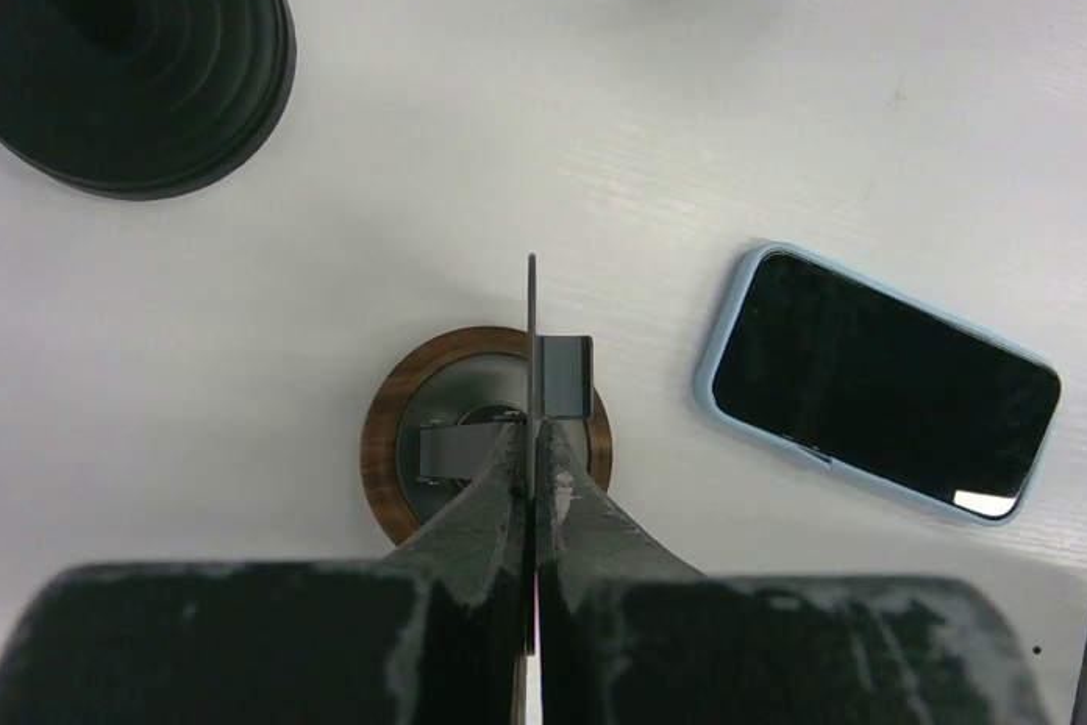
required jaw opening for the phone - 7.5cm.
